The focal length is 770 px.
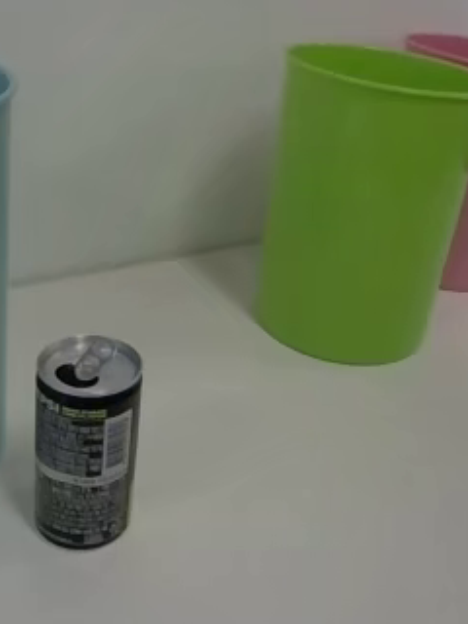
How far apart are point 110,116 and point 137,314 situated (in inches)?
6.57

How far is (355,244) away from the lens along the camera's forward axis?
0.562 metres

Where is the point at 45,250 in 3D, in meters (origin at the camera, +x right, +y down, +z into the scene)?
(-0.161, -0.054, 0.664)

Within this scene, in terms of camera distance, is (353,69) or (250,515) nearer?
(250,515)

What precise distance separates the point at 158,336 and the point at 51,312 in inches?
3.55

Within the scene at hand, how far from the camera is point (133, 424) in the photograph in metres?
0.395

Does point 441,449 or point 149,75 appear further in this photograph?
point 149,75

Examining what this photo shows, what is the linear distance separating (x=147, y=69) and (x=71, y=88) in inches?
2.66

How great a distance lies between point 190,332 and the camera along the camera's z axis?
0.627m

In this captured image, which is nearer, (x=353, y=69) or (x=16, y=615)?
(x=16, y=615)

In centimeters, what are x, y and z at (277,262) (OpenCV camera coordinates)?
(3.5, -4.0, 61.2)

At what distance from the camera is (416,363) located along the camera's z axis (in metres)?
0.624

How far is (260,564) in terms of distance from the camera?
418 millimetres

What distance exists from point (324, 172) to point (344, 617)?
29.9cm

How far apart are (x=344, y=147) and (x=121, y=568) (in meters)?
0.308

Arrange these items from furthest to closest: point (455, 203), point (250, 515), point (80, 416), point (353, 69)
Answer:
point (353, 69), point (455, 203), point (250, 515), point (80, 416)

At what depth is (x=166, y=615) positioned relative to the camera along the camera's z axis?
383 mm

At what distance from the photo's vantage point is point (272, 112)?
717 millimetres

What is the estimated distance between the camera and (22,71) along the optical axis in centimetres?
57.7

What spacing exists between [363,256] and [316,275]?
4.1 cm

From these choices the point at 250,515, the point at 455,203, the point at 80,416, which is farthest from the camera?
the point at 455,203

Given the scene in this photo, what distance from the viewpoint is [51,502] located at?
0.403 m

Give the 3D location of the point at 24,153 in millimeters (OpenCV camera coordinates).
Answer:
(-167, -127, 611)
